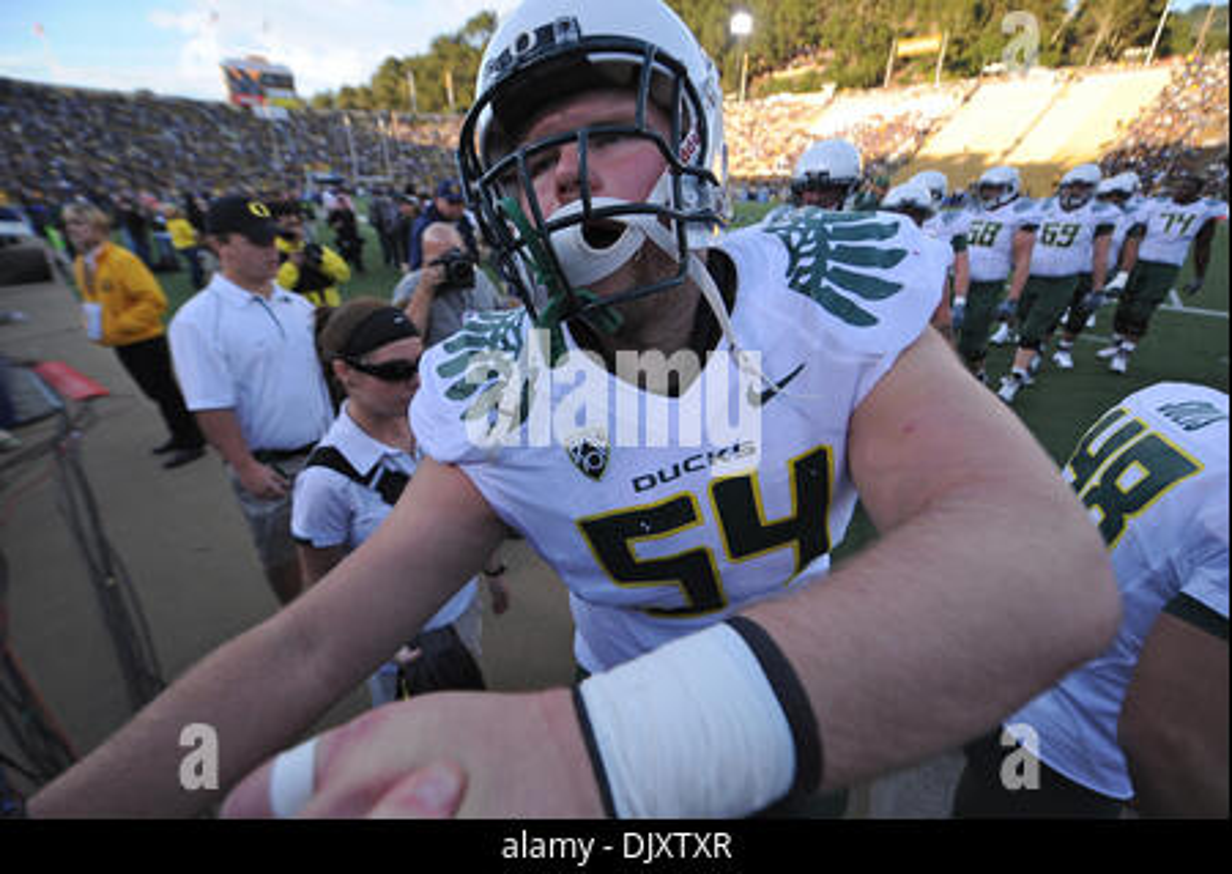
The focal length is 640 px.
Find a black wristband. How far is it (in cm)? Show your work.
Pixel: (789, 705)
Edge pixels: (746, 617), (819, 784)
Apparent size = √((819 - 746)² + (784 - 617)²) = 182 px
True size ≈ 8.2 cm
Distance = focal length · true size / apparent size = 640 · 8.2 / 182 = 28.8 cm
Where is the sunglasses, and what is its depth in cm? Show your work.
Pixel: (387, 371)
Edge pixels: (343, 360), (417, 371)
Apparent size = √((417 - 343)² + (371 - 360)²) = 75 px
True size ≈ 11.4 cm
Distance = focal length · true size / apparent size = 640 · 11.4 / 75 = 97.3 cm
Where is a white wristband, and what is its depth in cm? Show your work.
Pixel: (702, 727)
Edge pixels: (589, 735), (814, 721)
Apparent size = √((814 - 589)² + (735 - 721)²) = 225 px
True size ≈ 10.1 cm
Distance = focal length · true size / apparent size = 640 · 10.1 / 225 = 28.7 cm
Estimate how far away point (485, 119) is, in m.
0.58
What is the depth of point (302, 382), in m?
1.32
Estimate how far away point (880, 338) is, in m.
0.46
